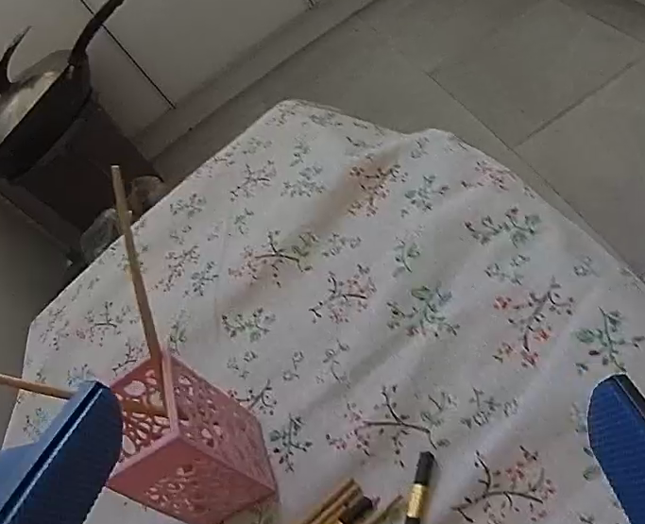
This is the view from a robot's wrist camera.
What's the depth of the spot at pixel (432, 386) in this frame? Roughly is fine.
Maybe 36 centimetres.
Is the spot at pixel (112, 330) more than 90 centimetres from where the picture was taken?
Nope.
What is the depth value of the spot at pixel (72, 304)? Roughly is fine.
65 centimetres, roughly.
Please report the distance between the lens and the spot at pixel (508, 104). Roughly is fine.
It's 87 centimetres away.
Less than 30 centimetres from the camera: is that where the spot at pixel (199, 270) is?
Nope.
